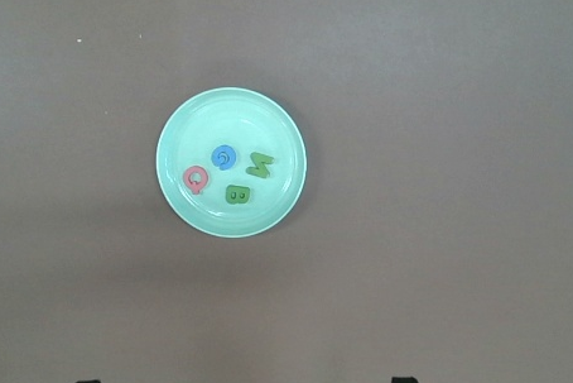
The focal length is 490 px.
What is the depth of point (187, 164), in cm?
66.6
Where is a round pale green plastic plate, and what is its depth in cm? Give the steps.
Location: (230, 132)
Edge pixels: (231, 87), (231, 237)
Size in pixels = 237 - 87 = 150 px
True size ≈ 19.8 cm
Distance from the camera = focal length × true size / size in pixels = 490 × 19.8 / 150 = 64.7 cm
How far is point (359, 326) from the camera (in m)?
0.713
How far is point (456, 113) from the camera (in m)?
0.647
